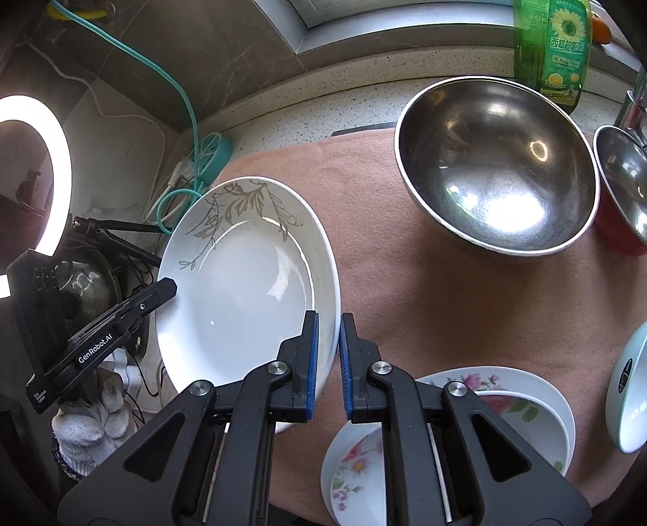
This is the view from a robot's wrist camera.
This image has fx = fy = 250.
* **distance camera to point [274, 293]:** 15.9 cm.
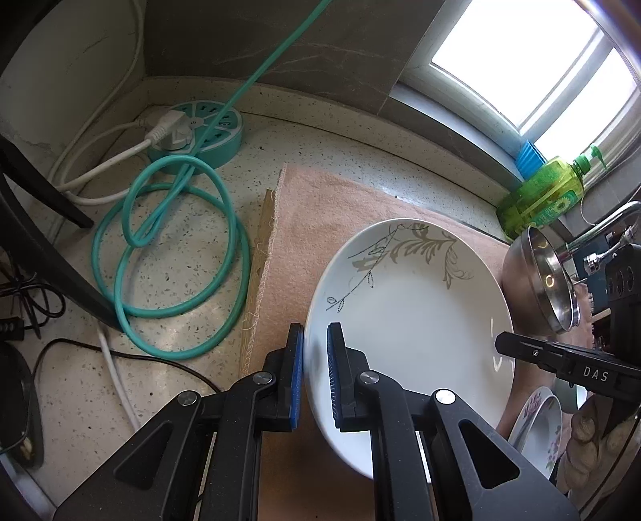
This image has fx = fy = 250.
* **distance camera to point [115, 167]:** 19.3 cm.
